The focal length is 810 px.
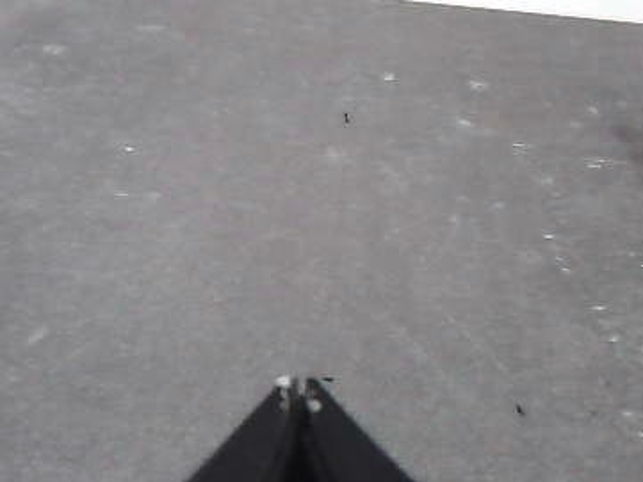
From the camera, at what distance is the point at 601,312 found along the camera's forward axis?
36.2 cm

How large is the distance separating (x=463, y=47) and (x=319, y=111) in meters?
0.189

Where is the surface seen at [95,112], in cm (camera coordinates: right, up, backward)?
(-13.4, 7.6, -47.5)

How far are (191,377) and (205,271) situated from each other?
69 millimetres

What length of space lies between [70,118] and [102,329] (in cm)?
19.5

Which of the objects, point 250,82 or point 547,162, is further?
point 250,82

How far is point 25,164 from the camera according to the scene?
1.364 ft

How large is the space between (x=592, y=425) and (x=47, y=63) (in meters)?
0.407

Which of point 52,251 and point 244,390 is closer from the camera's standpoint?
point 244,390

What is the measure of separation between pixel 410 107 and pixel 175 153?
16.9 centimetres

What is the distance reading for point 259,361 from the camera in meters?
0.310

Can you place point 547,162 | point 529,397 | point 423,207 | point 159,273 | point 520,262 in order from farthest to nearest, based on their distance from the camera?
point 547,162 → point 423,207 → point 520,262 → point 159,273 → point 529,397

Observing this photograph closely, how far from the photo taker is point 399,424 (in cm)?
29.1

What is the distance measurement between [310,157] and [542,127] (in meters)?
0.165

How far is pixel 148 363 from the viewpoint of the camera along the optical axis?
302 mm

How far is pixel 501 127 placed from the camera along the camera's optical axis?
1.714 feet

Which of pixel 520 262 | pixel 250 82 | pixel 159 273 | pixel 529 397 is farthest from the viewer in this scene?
pixel 250 82

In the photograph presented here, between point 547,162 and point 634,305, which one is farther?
point 547,162

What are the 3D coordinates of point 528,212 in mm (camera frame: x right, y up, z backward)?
(109, 15, -430)

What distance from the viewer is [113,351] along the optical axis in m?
0.306

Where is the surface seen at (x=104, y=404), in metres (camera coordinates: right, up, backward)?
(-0.076, -0.058, -0.282)

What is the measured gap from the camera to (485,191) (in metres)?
0.447

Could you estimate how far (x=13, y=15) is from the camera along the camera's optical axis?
0.603 m
